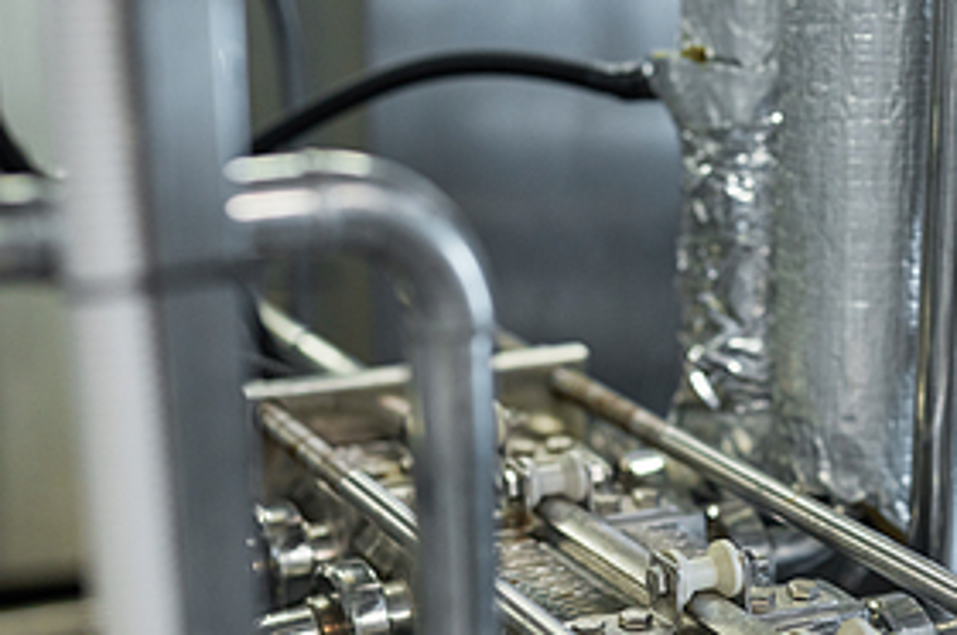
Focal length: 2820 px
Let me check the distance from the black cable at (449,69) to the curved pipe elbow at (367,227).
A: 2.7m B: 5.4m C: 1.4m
C
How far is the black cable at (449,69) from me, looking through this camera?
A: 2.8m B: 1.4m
A
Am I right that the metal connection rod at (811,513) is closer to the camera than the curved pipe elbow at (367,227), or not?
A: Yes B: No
B
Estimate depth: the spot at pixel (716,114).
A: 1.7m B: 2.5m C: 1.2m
B
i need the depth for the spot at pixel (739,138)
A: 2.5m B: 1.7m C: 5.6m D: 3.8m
A
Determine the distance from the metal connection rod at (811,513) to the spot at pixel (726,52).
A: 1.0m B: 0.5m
B
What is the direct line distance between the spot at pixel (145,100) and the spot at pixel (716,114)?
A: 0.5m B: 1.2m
B
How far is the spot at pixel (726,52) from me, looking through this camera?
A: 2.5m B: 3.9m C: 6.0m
A
